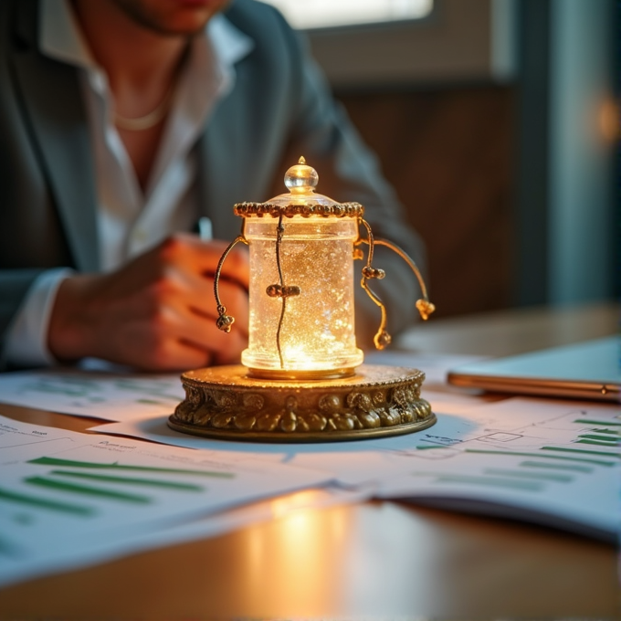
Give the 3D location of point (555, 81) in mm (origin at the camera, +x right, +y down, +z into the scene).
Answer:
(784, -732, 2844)

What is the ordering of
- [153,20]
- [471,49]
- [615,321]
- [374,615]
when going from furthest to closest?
[471,49]
[615,321]
[153,20]
[374,615]

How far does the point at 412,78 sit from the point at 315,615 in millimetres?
2743

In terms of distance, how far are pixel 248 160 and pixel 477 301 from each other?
147 cm

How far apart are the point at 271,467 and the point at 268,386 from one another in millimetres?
112

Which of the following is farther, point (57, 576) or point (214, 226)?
point (214, 226)

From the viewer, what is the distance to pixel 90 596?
1.24 ft

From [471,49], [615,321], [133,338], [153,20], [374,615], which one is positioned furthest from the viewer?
[471,49]

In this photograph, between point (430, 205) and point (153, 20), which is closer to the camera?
point (153, 20)

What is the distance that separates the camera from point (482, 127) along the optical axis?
2949 millimetres

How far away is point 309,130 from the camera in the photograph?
1.95 metres

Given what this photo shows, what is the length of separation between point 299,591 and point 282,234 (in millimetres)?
392

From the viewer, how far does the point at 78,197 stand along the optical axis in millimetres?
1470

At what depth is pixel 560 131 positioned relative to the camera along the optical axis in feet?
9.53

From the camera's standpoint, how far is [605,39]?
3252mm

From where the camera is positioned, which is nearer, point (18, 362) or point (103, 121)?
point (18, 362)

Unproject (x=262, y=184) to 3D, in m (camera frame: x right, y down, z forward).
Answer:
(-0.10, -0.27, 1.88)

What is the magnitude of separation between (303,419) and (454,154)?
8.07 ft

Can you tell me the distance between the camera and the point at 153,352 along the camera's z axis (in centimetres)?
108

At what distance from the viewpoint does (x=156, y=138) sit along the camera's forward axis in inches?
68.6

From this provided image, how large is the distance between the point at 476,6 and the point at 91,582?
2600 mm

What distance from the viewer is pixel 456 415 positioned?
79 centimetres

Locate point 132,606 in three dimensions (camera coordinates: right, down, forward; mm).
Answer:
(-74, 123, 369)
